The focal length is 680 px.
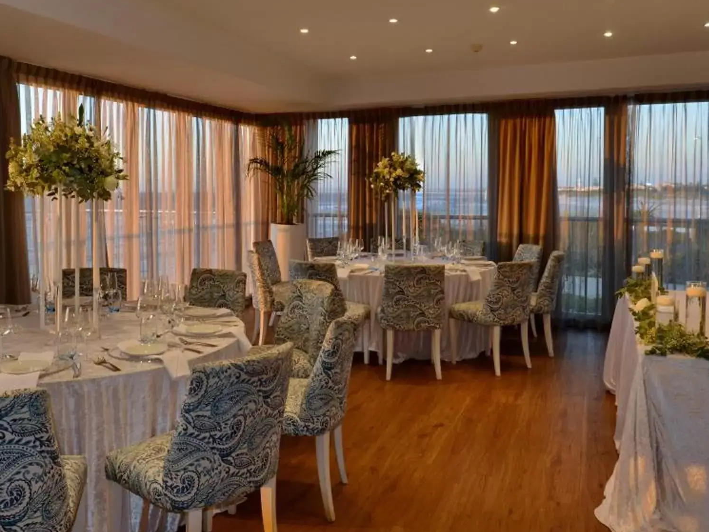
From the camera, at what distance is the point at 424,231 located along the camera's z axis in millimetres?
9114

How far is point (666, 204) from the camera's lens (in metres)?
8.03

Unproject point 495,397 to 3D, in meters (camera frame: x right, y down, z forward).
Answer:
(1.11, 1.03, 5.53)

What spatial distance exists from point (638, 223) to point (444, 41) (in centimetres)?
334

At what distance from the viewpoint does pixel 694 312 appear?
178 inches

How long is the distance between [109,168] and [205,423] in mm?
1557

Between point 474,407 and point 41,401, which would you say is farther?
point 474,407

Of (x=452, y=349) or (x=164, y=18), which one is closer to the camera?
(x=164, y=18)

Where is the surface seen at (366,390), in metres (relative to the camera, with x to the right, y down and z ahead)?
(0.09, 1.01, 5.71)

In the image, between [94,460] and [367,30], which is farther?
[367,30]

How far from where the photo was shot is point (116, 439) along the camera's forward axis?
9.44 ft

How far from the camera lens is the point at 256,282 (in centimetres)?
727

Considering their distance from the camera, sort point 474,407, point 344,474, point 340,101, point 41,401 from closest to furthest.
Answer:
point 41,401, point 344,474, point 474,407, point 340,101

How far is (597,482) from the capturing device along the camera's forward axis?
396 cm

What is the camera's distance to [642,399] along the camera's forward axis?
323cm

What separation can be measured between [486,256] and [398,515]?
5.63 m

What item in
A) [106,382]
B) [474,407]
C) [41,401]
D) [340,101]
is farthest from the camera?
[340,101]

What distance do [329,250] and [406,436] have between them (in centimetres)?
393

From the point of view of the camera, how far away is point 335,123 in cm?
944

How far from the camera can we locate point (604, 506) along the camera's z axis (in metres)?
3.51

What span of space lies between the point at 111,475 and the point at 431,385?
355cm

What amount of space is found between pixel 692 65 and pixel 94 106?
6.27 meters

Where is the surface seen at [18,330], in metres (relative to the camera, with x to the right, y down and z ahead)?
(-1.78, 0.34, 3.58)
